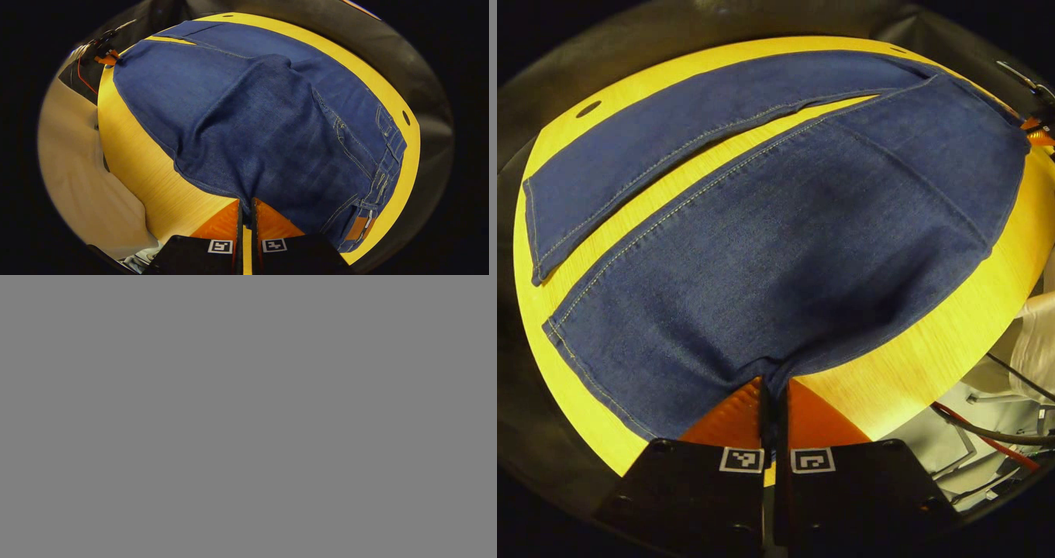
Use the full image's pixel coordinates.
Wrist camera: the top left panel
the jeans at (271, 128) depth: 0.158 m.
distance between the jeans at (271, 128) and the spot at (347, 69): 0.265 m.
distance from the tabletop at (141, 158) to the spot at (315, 90): 0.273 m.
lens-to-tabletop at (141, 158) distance: 0.156 m.
